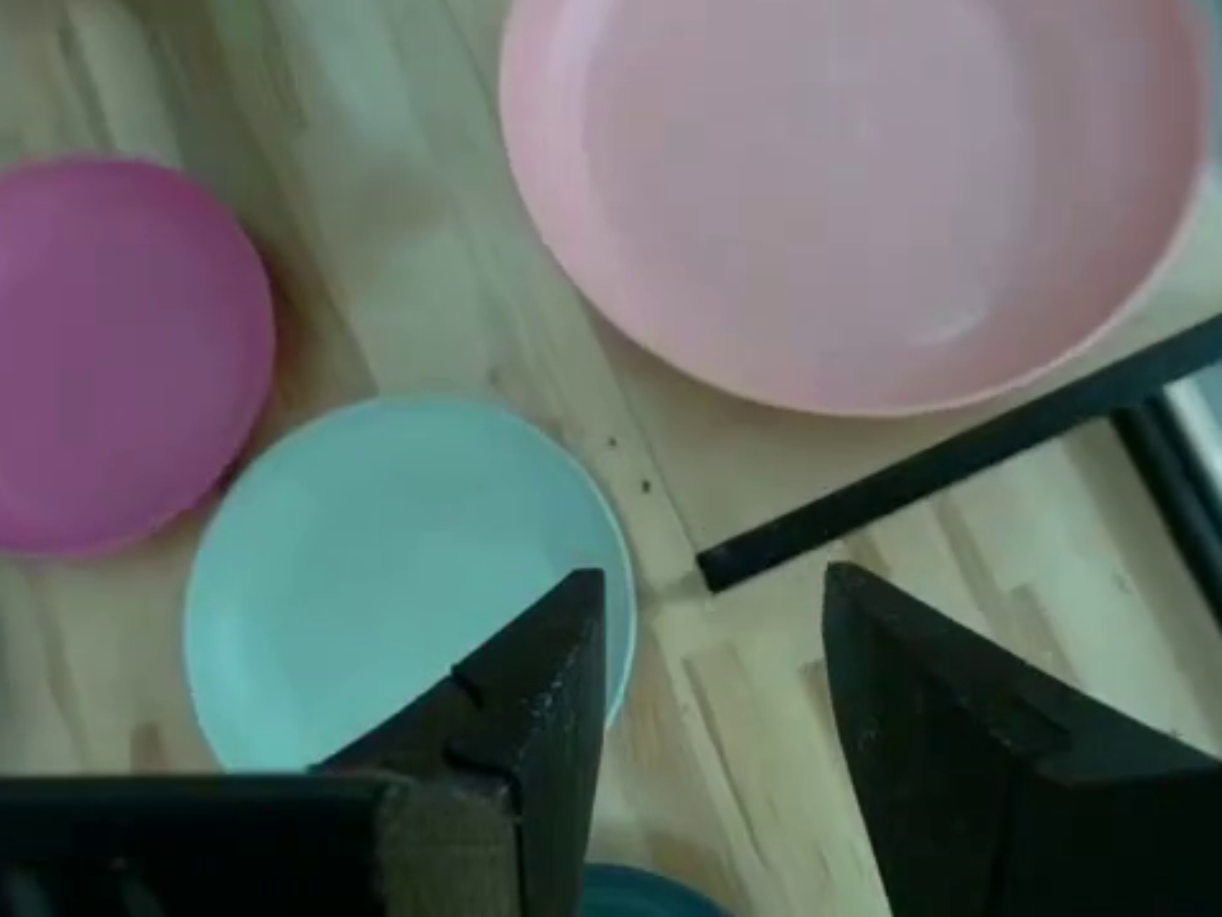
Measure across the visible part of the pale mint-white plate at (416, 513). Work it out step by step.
Actual size ≈ 19.5 cm
Edge pixels: (186, 607), (622, 542)
Size in pixels = √((622 - 186)² + (607 - 542)²) = 441 px
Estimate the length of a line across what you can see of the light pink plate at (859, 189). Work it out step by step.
Actual size ≈ 17.2 cm
Edge pixels: (530, 207), (1187, 207)
Size in pixels = 1187 - 530 = 657 px
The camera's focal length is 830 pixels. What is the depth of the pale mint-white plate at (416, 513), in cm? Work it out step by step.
Distance = focal length × actual size / size in pixels = 830 × 19.5 / 441 = 36.7 cm
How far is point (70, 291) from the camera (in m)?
0.412
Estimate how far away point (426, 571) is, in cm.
38.2
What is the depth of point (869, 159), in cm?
24.3
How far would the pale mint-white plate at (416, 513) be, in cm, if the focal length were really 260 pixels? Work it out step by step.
Distance = focal length × actual size / size in pixels = 260 × 19.5 / 441 = 11.5 cm
